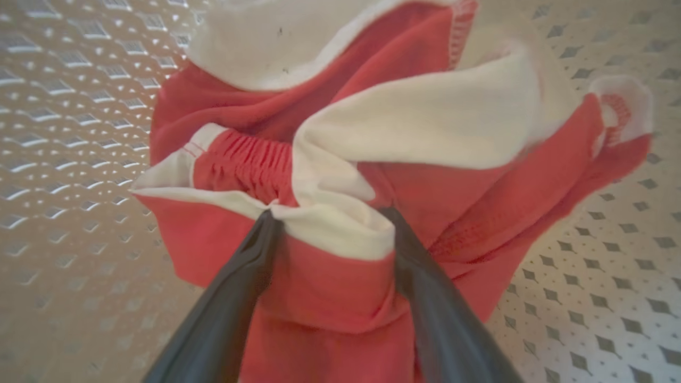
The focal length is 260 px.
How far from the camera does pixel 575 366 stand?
173mm

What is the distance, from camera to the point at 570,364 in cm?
17.6

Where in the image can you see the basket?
[612,255]
